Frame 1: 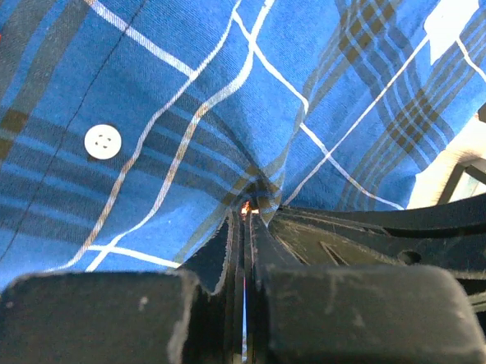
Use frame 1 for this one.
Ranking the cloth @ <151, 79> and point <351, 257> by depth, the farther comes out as point <351, 257>.
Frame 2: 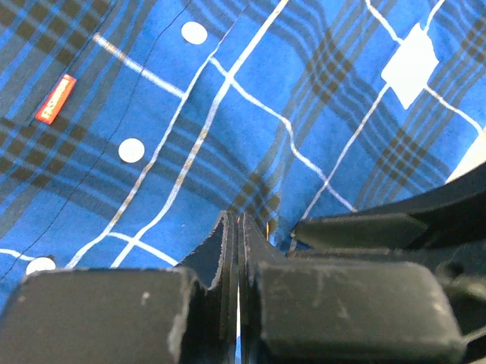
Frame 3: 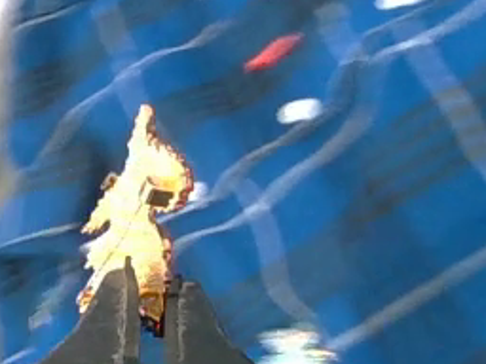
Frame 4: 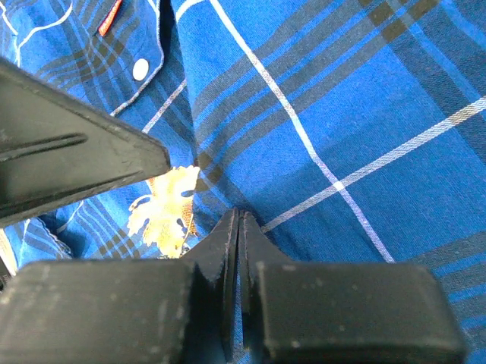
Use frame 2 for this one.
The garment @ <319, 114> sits 207 mm from the camera.
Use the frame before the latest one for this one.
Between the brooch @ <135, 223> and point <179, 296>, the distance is 25 mm.
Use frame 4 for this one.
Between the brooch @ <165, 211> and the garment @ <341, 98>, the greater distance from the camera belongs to the brooch.
